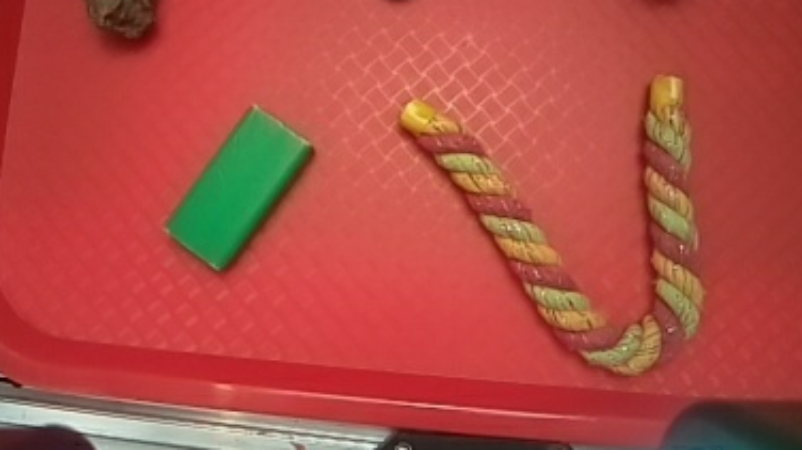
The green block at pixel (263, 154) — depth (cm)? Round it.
~28 centimetres

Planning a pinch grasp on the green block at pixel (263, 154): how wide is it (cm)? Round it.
~3 centimetres

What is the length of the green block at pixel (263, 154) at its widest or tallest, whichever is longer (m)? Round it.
~0.06 metres

